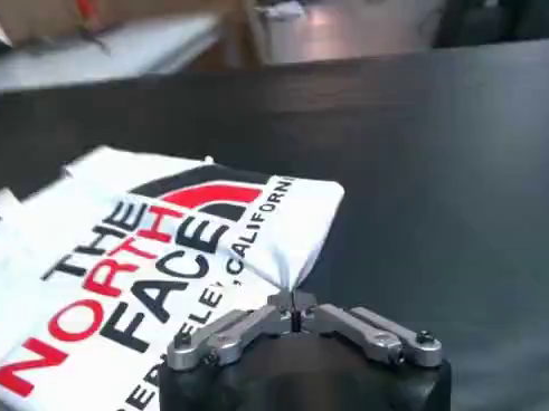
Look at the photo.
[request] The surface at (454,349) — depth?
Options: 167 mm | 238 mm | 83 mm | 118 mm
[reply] 167 mm
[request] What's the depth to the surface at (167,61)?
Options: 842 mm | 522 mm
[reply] 842 mm
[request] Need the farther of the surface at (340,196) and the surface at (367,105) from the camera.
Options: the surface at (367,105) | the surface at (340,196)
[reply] the surface at (367,105)
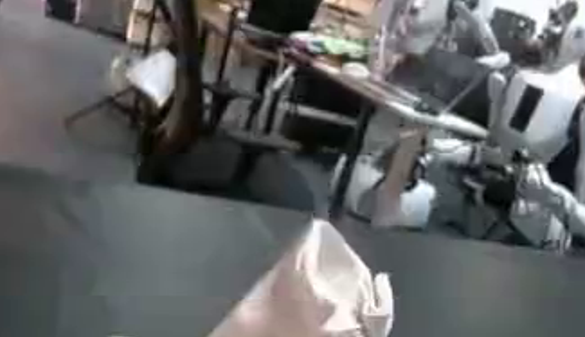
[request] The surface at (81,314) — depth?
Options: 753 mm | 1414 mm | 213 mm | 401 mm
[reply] 401 mm
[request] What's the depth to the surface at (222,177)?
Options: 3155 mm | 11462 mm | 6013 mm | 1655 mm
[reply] 1655 mm
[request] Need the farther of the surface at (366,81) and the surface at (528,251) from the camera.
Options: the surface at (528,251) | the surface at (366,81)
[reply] the surface at (366,81)
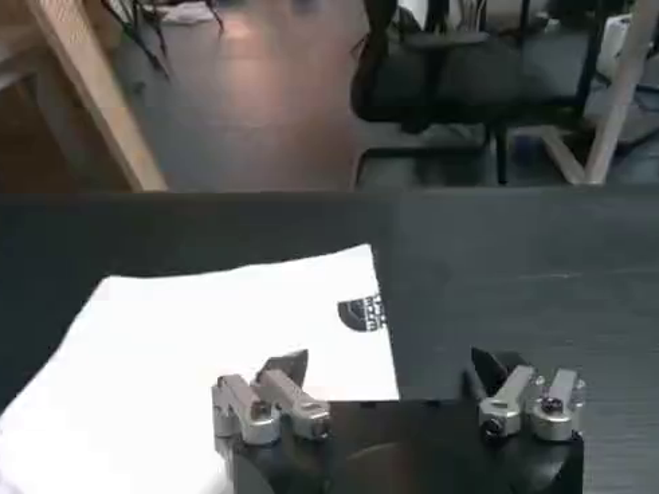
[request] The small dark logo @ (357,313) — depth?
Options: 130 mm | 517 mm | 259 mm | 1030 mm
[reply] 259 mm
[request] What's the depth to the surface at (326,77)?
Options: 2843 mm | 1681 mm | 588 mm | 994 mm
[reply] 2843 mm
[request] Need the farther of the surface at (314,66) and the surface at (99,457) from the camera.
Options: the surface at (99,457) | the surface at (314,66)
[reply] the surface at (314,66)
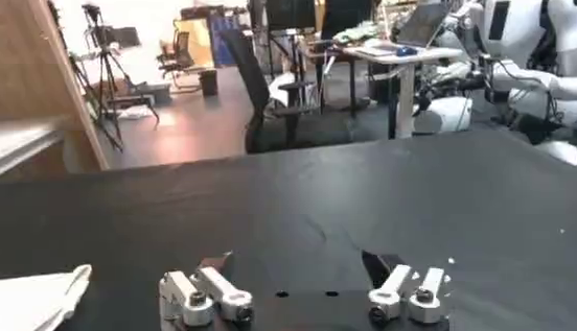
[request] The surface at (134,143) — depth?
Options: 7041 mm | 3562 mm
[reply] 3562 mm
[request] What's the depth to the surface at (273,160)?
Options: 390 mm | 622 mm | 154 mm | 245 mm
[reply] 622 mm
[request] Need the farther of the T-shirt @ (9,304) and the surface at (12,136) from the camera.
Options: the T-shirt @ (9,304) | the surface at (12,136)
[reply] the surface at (12,136)
